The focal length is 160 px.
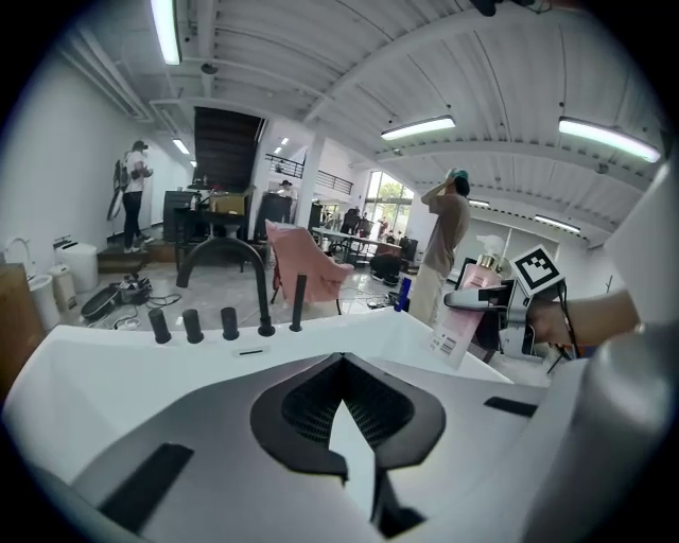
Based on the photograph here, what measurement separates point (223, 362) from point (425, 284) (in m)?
1.49

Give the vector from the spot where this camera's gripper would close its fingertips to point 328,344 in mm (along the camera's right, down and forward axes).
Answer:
(-48, 216, 451)

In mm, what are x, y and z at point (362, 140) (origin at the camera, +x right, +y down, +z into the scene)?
(506, -2881, 2916)

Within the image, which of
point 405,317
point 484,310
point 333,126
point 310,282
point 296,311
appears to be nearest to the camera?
point 484,310

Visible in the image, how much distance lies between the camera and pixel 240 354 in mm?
390

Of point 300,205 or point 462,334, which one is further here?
point 300,205

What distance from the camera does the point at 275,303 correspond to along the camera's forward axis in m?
1.68

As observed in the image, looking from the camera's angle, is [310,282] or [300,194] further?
[300,194]

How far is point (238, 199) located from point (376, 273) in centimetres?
299.5

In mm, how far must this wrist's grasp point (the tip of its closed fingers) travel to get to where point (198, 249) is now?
325

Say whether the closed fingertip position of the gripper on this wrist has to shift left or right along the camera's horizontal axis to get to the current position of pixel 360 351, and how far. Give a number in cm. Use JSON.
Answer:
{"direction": "right", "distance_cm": 8.4}

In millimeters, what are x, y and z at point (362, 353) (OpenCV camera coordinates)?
(104, 371, 669)

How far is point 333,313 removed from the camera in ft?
5.93

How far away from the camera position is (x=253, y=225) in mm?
2740

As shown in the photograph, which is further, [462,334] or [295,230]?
[295,230]

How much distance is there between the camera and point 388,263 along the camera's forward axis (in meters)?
3.23

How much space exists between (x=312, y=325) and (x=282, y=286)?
0.80m

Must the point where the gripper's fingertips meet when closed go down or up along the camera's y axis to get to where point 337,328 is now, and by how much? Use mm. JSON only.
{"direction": "down", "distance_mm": 160}

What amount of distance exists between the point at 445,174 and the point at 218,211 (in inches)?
195.35

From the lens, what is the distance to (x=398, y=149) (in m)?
2.82

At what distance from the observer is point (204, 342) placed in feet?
1.12

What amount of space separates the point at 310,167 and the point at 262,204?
1.15m

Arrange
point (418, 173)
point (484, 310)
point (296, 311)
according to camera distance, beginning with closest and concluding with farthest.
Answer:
1. point (484, 310)
2. point (296, 311)
3. point (418, 173)

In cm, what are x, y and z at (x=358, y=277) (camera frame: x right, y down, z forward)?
(39.8, 12.5, 336.0)

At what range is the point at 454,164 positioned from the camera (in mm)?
2673

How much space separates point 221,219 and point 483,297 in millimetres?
2790

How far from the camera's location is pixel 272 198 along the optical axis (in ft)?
9.10
